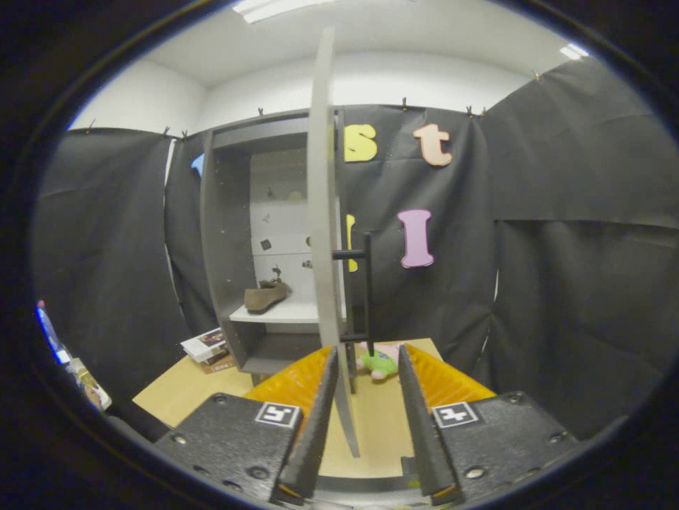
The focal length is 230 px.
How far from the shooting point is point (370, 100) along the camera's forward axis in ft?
3.34

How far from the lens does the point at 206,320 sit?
1.11 m

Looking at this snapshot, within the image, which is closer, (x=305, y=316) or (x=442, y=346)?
(x=305, y=316)

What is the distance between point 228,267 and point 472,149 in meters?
1.29

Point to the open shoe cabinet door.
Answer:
[324, 212]

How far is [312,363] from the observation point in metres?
0.12

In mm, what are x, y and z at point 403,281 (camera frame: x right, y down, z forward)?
(317, 151, 1115)

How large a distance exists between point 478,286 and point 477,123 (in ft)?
3.51

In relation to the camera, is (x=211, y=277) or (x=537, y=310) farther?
(x=537, y=310)

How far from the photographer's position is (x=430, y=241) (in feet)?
3.51

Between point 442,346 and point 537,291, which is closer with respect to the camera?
point 537,291

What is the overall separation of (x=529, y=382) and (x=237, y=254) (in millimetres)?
1368

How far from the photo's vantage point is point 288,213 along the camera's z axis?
81.8 cm

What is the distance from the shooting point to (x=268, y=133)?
0.51 meters

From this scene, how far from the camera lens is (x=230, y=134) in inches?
20.51

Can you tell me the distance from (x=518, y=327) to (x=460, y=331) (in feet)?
1.23

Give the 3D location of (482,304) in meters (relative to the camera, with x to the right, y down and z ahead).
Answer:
(0.780, 0.313, 1.076)

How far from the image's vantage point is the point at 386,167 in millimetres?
1057
